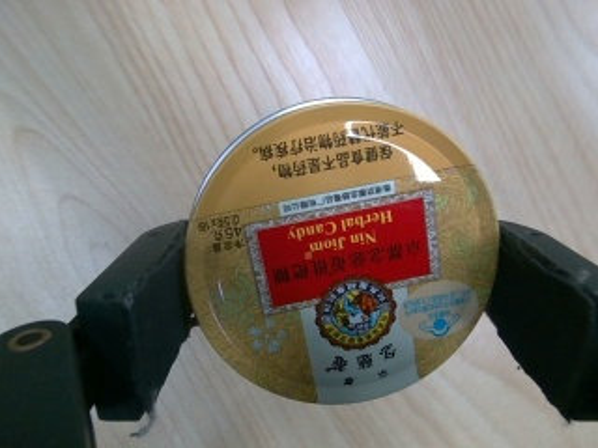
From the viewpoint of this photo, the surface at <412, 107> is 161 mm away.
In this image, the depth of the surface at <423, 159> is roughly 82 mm.
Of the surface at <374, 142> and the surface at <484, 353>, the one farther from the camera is the surface at <484, 353>.
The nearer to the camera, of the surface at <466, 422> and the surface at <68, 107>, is the surface at <68, 107>.
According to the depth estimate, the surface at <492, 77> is 161 mm from the camera.
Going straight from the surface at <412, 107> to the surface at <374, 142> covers 91 mm.
